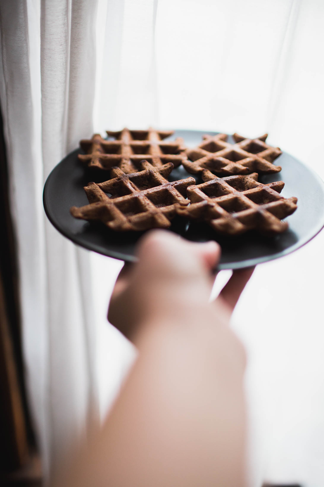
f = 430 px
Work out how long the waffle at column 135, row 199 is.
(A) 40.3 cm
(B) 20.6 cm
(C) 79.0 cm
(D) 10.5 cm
D
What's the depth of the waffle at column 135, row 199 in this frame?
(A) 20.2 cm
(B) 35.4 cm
B
